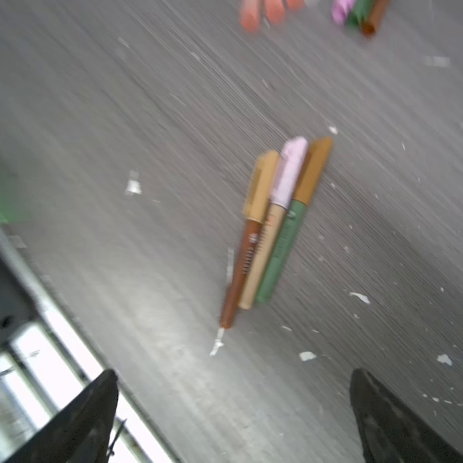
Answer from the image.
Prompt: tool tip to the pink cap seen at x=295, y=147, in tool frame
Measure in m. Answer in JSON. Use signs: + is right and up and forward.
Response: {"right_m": 0.044, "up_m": 0.051, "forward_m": 0.161}

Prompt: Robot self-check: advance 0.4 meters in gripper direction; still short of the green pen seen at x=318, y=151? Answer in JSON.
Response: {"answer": false}

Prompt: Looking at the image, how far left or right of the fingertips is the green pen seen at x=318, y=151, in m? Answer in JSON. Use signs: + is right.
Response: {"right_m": 0.062}

